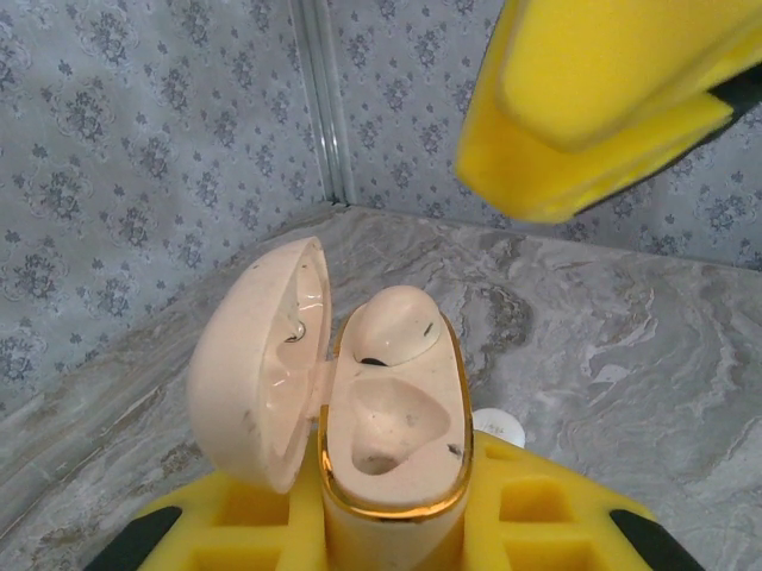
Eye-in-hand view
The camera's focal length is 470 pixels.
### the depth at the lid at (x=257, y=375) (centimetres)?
approx. 5.5 centimetres

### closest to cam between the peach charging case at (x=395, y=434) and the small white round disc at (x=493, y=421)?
the peach charging case

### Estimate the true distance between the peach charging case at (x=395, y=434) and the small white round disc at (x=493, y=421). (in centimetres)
approx. 31.8 centimetres

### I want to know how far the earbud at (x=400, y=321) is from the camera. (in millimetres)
approx. 82 millimetres

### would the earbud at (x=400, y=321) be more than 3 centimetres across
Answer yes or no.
no

